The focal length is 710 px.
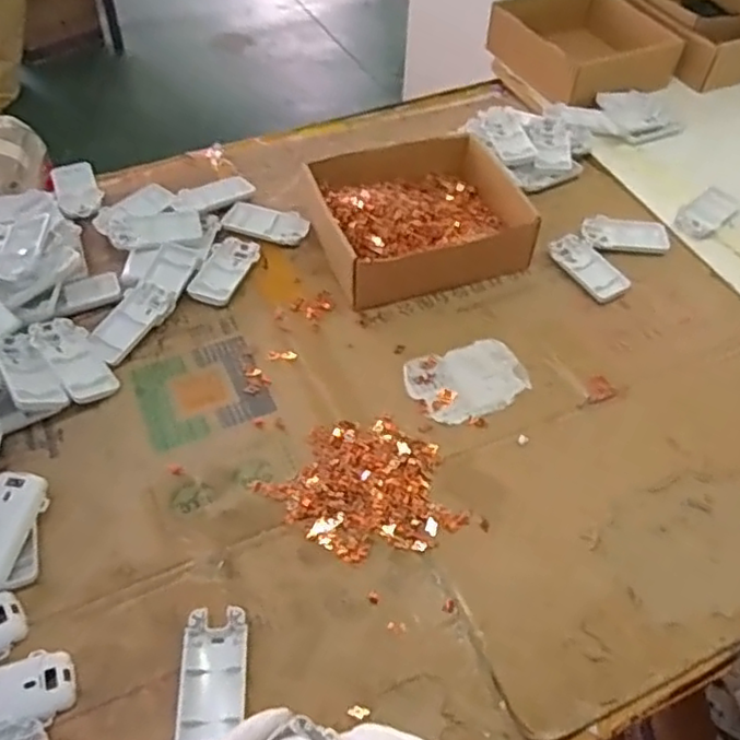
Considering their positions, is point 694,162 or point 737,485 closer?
point 737,485

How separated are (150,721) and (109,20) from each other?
2.232 metres

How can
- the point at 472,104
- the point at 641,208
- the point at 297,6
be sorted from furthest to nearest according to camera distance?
1. the point at 297,6
2. the point at 472,104
3. the point at 641,208

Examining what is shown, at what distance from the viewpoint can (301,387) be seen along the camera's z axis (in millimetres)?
671

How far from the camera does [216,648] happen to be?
0.520 m

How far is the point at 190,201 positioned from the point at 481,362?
0.377m

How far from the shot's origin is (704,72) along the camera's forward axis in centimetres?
97.5

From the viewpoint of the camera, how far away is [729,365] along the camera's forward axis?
2.287ft

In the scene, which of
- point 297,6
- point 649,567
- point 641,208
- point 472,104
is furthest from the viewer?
point 297,6

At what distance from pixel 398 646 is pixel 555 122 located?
68.4cm

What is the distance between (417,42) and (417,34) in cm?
1.5

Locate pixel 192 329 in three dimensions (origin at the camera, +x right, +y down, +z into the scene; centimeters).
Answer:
(-17.4, -4.0, 70.9)

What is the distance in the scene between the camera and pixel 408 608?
1.790ft

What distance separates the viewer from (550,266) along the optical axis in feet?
2.545

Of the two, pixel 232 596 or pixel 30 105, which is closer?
pixel 232 596

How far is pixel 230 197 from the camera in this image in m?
0.824

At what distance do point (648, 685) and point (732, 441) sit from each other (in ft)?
0.818

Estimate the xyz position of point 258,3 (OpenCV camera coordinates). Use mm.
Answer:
(-370, -1219, 2420)

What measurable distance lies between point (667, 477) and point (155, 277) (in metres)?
0.526

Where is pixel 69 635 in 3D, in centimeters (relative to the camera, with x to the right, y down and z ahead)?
(-22.1, 19.6, 52.6)

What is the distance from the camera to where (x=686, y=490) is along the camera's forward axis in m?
0.618

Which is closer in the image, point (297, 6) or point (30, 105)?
point (30, 105)

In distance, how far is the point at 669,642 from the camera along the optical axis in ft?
1.763
